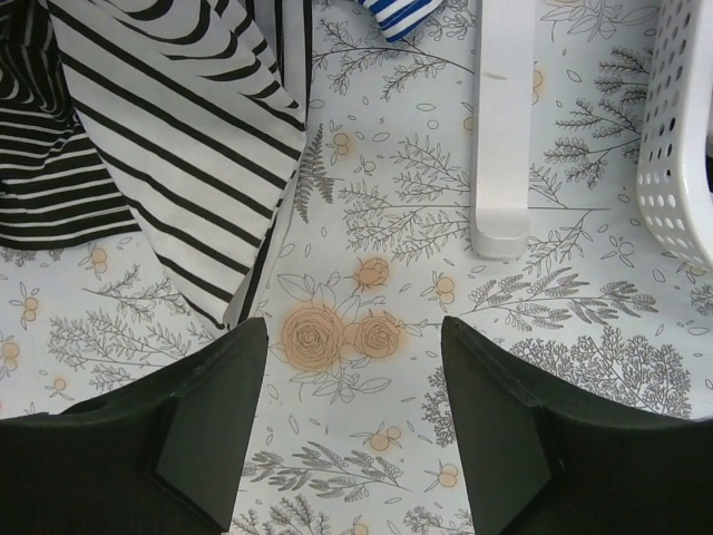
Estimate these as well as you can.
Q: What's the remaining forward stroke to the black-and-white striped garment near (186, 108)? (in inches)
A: 5.6 in.
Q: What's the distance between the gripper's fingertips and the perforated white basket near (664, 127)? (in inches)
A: The fingertips are 7.1 in from the perforated white basket near (664, 127).
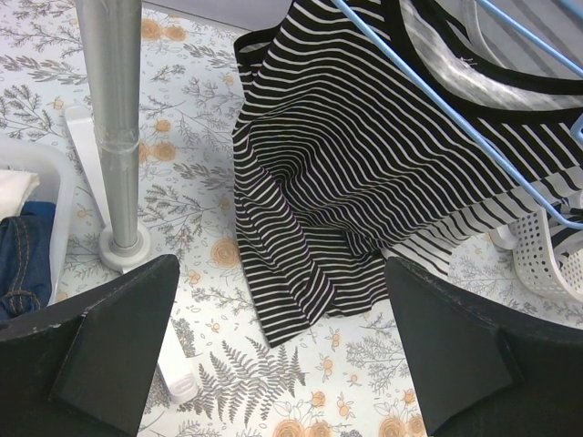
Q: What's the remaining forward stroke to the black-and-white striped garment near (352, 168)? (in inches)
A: 7.7 in.
